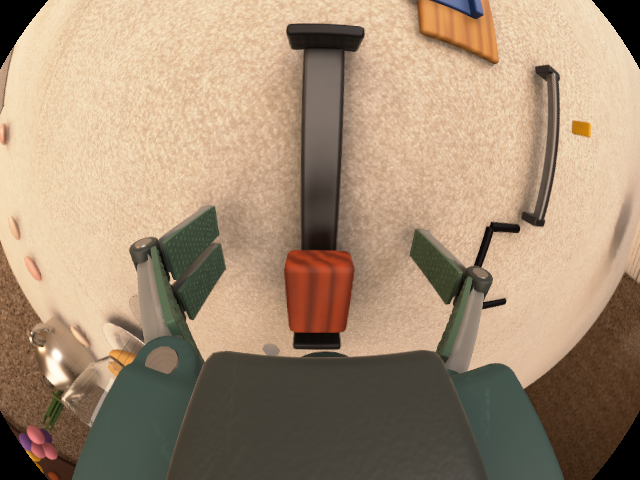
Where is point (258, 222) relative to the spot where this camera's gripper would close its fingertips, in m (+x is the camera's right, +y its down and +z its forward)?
(-0.053, -0.017, 0.018)

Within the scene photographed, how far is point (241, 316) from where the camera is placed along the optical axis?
245mm

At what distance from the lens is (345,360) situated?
0.91 inches

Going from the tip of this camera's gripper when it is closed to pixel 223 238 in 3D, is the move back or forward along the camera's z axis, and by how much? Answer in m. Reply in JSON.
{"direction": "forward", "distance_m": 0.024}

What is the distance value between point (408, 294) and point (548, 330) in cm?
57.9

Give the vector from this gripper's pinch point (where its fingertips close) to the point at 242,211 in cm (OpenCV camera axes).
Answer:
(-6.8, -2.6, 1.3)

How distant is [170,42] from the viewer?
110 mm

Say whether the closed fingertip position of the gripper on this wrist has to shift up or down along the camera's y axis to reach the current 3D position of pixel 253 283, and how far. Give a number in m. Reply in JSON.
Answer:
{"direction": "down", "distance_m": 0.046}

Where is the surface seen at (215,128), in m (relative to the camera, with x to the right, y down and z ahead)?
(-0.089, -0.095, 0.155)

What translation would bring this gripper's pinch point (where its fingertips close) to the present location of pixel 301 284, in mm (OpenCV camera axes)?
(-10, 31, -24)

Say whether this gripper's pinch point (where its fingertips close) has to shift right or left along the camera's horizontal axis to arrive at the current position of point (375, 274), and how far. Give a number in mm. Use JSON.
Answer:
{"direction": "right", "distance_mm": 59}

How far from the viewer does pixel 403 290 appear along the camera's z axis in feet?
0.737

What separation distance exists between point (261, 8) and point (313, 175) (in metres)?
0.166

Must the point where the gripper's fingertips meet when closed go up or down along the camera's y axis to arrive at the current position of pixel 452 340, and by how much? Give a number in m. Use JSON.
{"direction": "down", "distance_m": 0.039}

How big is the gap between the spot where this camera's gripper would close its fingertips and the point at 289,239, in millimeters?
36

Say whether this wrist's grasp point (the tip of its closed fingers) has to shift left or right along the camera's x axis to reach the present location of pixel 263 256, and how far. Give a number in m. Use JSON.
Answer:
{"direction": "left", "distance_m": 0.053}

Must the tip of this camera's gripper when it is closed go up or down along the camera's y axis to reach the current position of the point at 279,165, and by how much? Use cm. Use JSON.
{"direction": "up", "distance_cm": 6.2}

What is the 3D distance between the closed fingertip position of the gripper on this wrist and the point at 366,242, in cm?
5.1

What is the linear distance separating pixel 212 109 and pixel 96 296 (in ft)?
1.332

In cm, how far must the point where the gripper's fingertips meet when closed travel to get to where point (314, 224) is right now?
1.4
